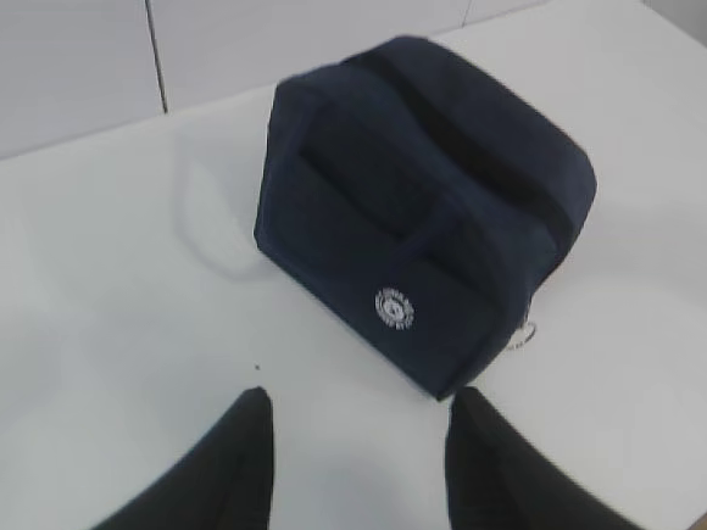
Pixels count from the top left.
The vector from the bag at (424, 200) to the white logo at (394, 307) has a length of 10.0 centimetres.
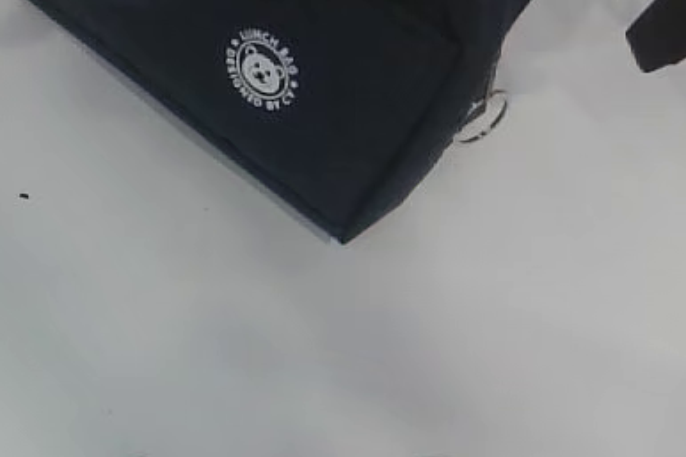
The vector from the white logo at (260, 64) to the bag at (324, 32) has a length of 3.7 centimetres.
